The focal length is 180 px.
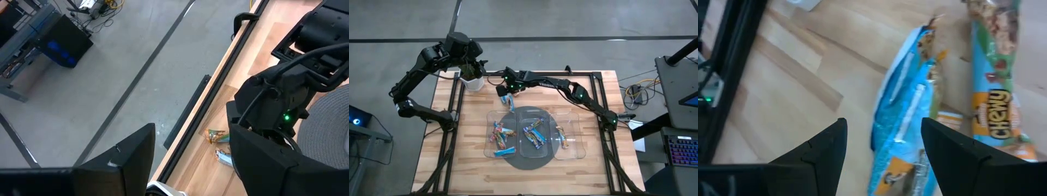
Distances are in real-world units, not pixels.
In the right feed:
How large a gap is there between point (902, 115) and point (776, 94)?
0.672 ft

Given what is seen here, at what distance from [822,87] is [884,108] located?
101mm

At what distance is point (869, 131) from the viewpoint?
186 mm

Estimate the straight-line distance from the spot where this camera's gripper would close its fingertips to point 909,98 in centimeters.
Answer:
3.2

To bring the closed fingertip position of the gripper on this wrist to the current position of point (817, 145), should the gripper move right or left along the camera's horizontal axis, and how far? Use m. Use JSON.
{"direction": "left", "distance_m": 0.032}

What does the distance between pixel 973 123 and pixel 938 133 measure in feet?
0.203

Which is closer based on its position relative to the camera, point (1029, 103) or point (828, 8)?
point (1029, 103)

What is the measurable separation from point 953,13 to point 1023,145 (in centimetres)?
11.3

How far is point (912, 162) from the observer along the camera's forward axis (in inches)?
5.05

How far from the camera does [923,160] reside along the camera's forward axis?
0.134m

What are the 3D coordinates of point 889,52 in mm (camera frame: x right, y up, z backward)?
(18, 44, -177)

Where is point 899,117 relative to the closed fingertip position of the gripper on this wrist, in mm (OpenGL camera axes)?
(10, 3, -22)

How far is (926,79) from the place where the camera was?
0.124 meters

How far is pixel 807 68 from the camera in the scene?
0.229 meters

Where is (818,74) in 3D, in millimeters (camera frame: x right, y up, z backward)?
(-65, 27, -220)

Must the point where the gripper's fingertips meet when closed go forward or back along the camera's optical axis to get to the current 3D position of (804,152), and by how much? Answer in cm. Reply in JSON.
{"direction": "back", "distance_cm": 4.5}

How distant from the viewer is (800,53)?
0.772 ft

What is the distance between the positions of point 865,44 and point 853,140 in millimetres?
104

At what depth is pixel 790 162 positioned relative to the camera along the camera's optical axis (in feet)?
0.189

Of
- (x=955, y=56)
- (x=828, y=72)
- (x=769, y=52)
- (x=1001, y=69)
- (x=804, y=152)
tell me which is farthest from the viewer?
(x=769, y=52)

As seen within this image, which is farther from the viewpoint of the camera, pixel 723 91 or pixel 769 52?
pixel 723 91

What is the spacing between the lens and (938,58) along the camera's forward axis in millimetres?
133

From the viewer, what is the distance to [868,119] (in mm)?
186

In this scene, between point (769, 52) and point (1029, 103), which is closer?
point (1029, 103)

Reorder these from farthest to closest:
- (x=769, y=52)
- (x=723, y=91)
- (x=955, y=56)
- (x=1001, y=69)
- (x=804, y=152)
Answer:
(x=723, y=91) → (x=769, y=52) → (x=955, y=56) → (x=1001, y=69) → (x=804, y=152)

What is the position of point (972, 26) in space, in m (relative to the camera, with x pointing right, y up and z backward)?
(0.077, 0.053, -0.133)
